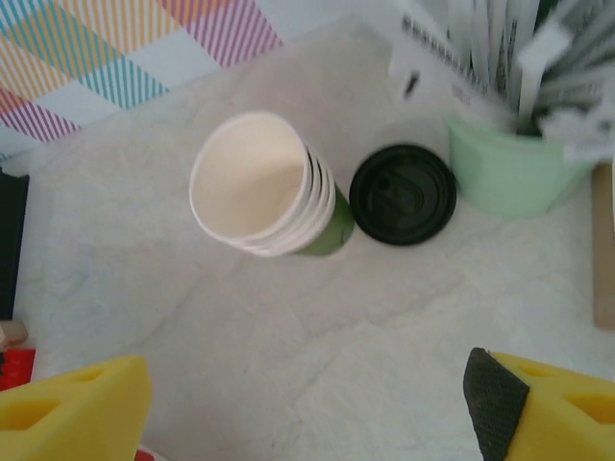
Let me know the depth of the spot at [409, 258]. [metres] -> ~0.345 m
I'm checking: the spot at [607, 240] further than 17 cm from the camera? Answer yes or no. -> Yes
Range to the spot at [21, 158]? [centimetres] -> ~63.3 cm
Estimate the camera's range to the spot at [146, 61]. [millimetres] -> ~463 mm
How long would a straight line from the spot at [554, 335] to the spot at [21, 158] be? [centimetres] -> ~78.1 cm
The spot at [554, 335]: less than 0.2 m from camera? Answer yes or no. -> No
